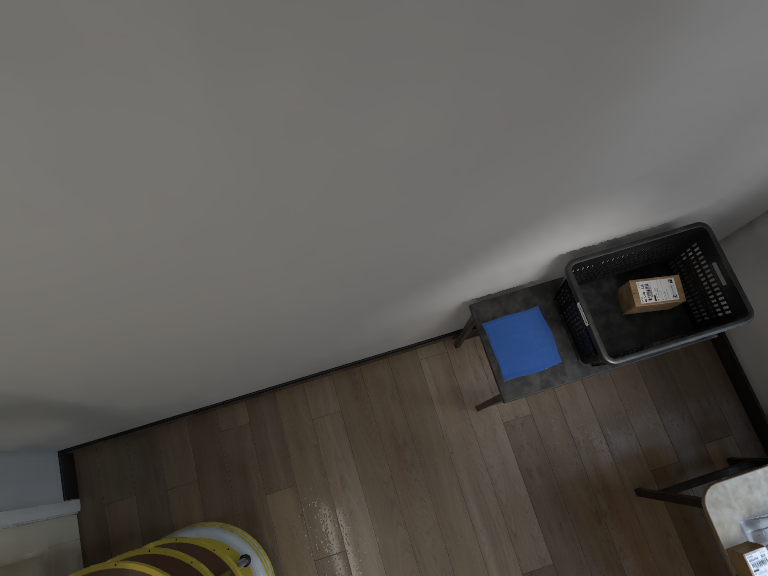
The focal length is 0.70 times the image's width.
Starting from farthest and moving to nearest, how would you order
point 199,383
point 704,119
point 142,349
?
point 199,383 > point 142,349 > point 704,119

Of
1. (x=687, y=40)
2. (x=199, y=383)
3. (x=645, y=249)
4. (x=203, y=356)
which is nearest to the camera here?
(x=687, y=40)

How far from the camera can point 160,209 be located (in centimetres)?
80.1

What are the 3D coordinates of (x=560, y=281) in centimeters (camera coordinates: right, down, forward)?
(64.3, -2.4, 197.8)

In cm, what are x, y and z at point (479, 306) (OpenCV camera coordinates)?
(34.4, 6.7, 195.5)

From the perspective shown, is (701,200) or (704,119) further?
(701,200)

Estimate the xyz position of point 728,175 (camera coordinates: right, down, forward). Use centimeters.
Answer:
(94.8, -31.0, 149.5)

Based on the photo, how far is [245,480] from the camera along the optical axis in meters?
2.457

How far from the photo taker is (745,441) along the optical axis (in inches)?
97.68

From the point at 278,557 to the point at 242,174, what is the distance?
2090mm

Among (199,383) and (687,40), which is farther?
(199,383)

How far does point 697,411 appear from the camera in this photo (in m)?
2.521

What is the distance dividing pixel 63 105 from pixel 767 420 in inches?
112.01

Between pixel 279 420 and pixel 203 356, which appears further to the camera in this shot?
pixel 279 420

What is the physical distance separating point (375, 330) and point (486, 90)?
1.340 meters

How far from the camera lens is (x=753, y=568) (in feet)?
5.321

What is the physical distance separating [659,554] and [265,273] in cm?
221.6

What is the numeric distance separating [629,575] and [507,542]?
1.737ft

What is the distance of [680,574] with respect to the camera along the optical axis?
2.328 metres

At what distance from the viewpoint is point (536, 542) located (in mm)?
2370

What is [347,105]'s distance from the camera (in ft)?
2.298

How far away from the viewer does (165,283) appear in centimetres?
105.5

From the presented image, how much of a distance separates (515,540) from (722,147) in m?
1.821
